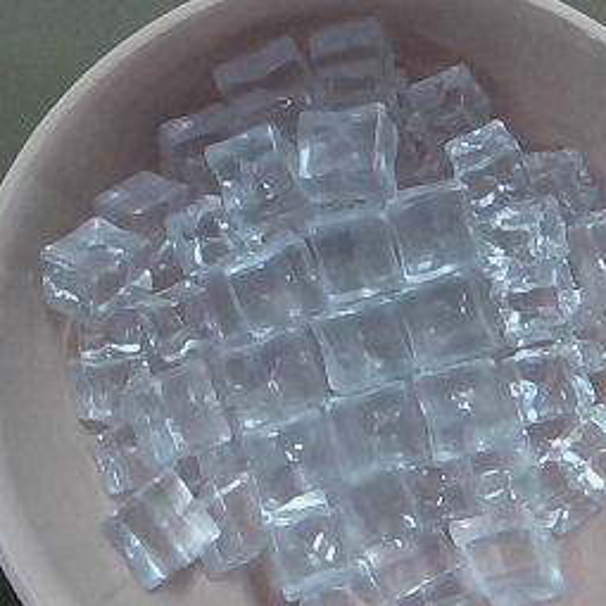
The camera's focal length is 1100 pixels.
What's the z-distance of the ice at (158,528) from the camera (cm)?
31.6 cm.

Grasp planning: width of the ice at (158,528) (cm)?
2.6 cm.

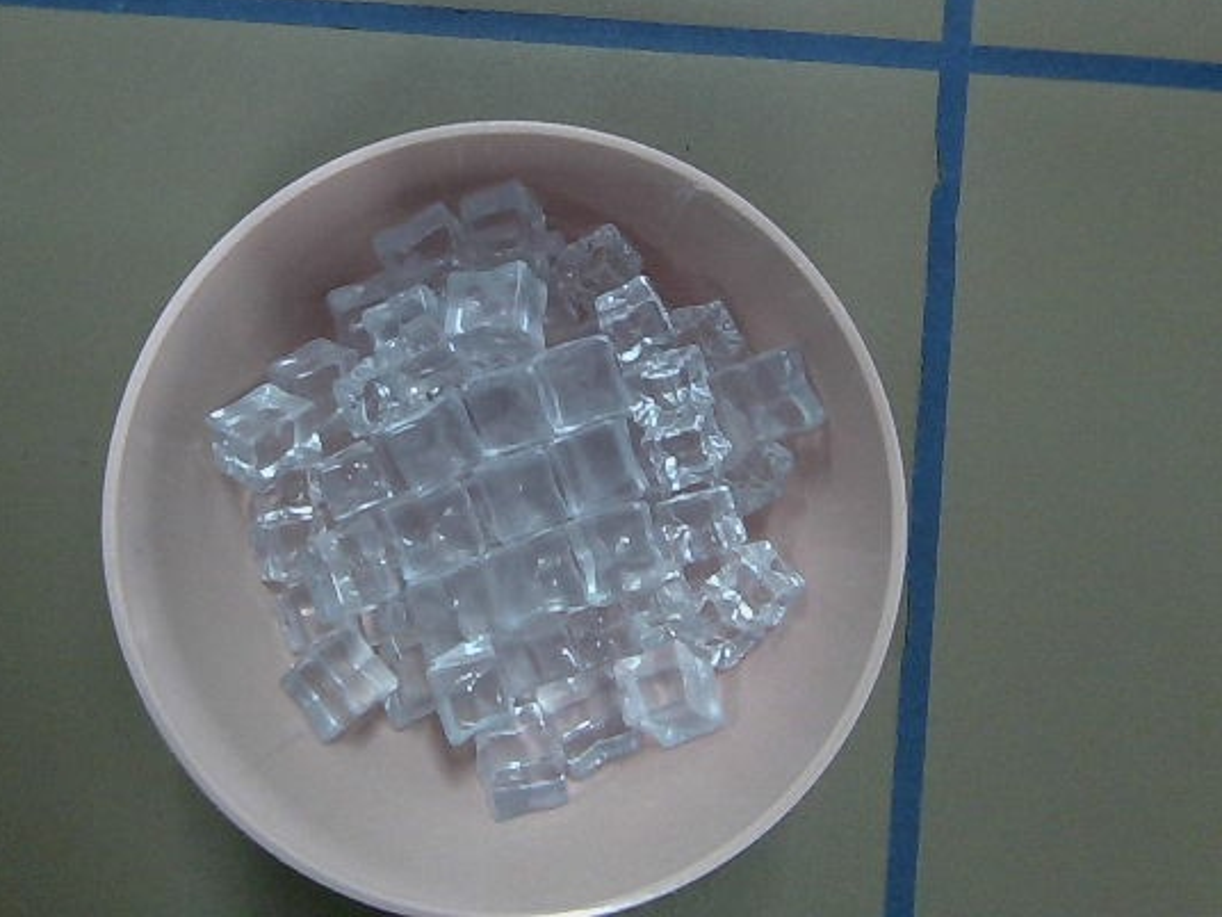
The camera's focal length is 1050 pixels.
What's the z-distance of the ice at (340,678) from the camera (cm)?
31.4 cm.

